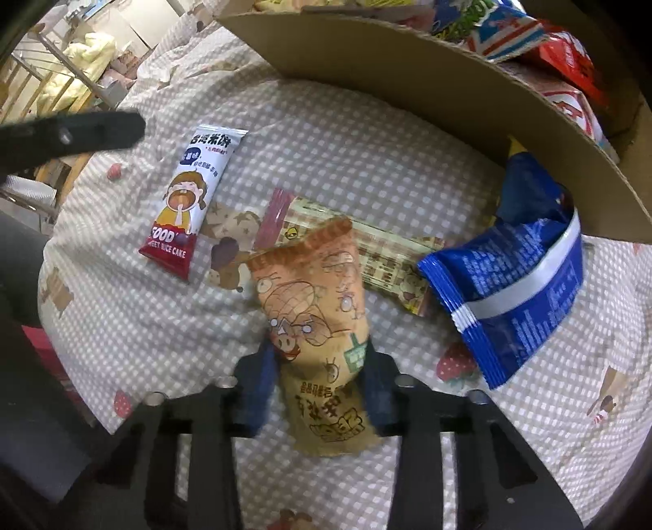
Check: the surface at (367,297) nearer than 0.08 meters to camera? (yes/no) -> no
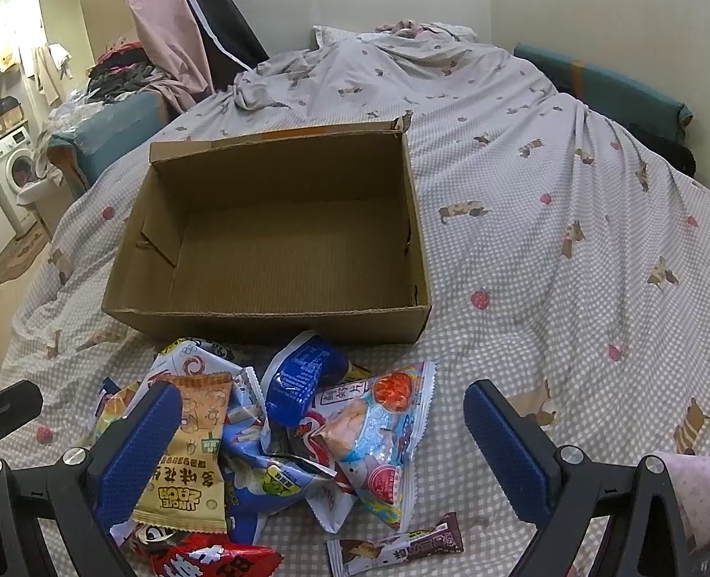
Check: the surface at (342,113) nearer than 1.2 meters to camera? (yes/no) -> yes
